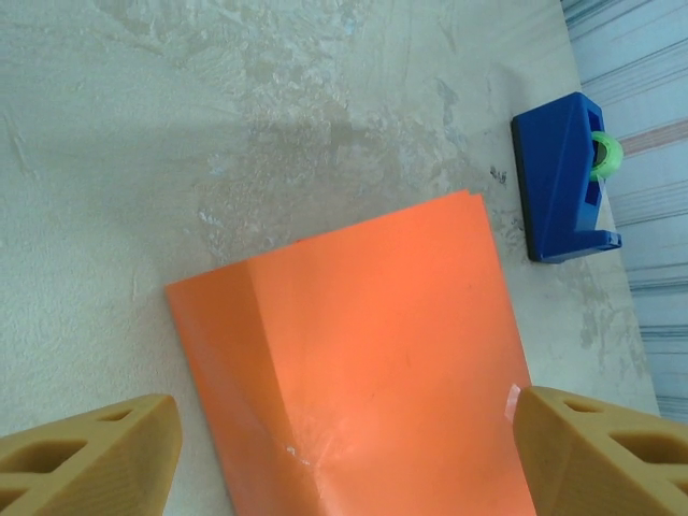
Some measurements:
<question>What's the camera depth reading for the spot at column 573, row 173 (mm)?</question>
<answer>382mm</answer>
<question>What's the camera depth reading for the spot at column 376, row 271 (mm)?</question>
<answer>158mm</answer>
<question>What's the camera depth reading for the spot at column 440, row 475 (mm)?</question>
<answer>164mm</answer>
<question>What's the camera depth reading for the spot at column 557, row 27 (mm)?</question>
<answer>583mm</answer>
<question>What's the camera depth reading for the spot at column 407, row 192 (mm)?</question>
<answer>300mm</answer>
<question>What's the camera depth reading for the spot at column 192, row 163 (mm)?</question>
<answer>197mm</answer>
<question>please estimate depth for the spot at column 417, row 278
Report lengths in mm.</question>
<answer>172mm</answer>
